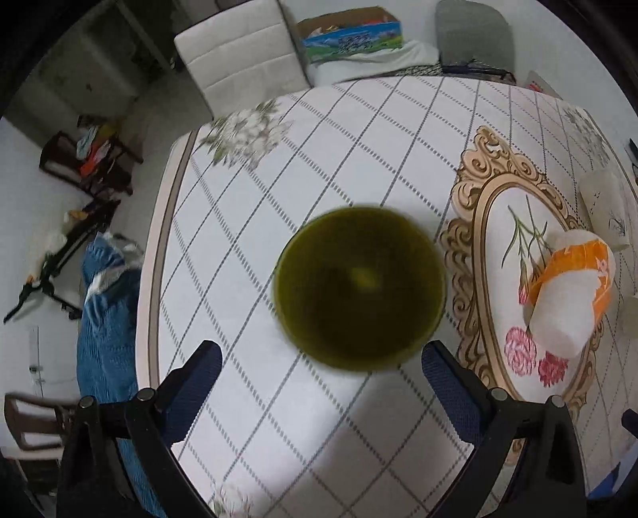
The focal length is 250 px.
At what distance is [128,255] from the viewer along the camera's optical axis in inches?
26.58

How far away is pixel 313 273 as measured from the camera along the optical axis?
118 millimetres

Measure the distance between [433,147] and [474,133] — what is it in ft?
0.229

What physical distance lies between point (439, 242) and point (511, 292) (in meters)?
0.083

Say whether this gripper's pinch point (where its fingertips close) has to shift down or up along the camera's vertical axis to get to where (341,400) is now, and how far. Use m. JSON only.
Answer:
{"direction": "down", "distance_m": 0.067}

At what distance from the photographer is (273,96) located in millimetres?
763

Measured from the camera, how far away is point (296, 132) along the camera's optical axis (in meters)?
0.260

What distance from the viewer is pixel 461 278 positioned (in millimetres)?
180

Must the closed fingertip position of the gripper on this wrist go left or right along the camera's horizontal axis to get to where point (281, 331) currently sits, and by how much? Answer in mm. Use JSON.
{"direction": "left", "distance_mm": 32}

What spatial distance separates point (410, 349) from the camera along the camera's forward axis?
8.3cm

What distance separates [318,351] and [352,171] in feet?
0.626

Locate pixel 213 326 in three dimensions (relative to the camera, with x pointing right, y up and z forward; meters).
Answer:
(-0.101, -0.053, 0.212)

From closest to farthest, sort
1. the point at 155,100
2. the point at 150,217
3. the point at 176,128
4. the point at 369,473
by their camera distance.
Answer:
the point at 369,473 < the point at 150,217 < the point at 176,128 < the point at 155,100

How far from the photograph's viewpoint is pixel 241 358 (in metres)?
0.198

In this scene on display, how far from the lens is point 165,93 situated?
202.3 cm

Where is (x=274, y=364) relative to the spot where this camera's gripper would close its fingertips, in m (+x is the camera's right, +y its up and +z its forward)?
(-0.039, -0.044, 0.061)

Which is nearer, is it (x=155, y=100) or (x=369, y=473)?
(x=369, y=473)

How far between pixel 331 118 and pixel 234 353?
0.922 ft

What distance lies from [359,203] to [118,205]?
220.7 cm

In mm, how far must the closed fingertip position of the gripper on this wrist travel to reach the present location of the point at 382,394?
86

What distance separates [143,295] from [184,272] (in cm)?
7.6

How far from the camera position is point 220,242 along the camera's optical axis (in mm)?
236

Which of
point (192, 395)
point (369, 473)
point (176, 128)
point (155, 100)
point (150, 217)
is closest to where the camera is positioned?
point (192, 395)

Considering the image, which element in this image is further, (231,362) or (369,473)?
(231,362)

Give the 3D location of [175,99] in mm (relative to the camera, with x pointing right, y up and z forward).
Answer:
(-1608, 1886, 1837)

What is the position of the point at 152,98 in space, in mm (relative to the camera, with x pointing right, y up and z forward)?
(-2316, 2378, 2113)

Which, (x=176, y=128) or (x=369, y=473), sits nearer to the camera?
(x=369, y=473)
